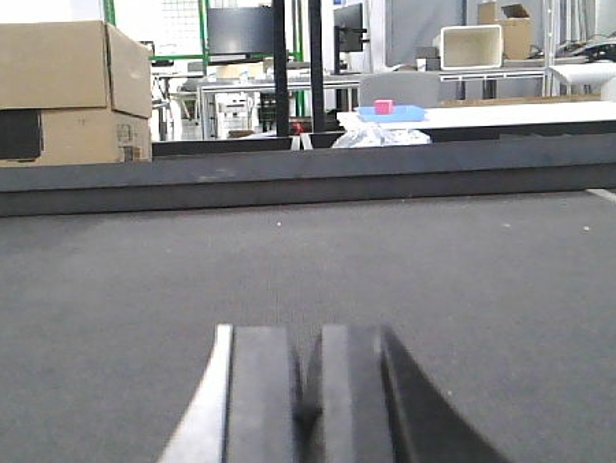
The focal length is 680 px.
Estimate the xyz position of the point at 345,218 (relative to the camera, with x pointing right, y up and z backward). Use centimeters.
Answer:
(5.2, 1.8, -93.8)

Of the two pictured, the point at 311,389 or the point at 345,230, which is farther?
the point at 345,230

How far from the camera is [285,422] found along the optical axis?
0.302 feet

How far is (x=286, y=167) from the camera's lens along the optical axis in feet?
3.340

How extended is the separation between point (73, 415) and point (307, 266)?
1.092 feet

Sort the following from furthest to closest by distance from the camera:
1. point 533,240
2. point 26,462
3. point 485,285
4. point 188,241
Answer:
point 188,241 > point 533,240 > point 485,285 > point 26,462

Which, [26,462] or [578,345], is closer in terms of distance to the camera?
[26,462]

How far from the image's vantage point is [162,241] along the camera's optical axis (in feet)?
2.883

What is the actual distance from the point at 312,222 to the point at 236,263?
0.177 meters

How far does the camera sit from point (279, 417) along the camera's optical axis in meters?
0.093

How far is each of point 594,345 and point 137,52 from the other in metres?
0.877

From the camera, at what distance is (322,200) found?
103.4cm

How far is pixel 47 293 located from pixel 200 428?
0.673 metres

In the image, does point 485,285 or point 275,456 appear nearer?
point 275,456

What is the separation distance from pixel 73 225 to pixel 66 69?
237mm

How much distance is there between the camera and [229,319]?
0.627 m

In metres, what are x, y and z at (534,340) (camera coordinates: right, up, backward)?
(0.181, -0.087, -0.554)

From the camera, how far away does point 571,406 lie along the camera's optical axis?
460 millimetres

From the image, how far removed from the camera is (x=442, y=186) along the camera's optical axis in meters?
1.027

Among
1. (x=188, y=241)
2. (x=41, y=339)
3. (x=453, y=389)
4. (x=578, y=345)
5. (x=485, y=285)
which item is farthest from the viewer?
(x=188, y=241)

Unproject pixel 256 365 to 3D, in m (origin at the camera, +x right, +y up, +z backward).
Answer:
(-0.008, -0.020, -0.102)

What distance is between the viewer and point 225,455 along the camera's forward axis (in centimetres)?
8.8

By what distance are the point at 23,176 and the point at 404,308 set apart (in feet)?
2.160
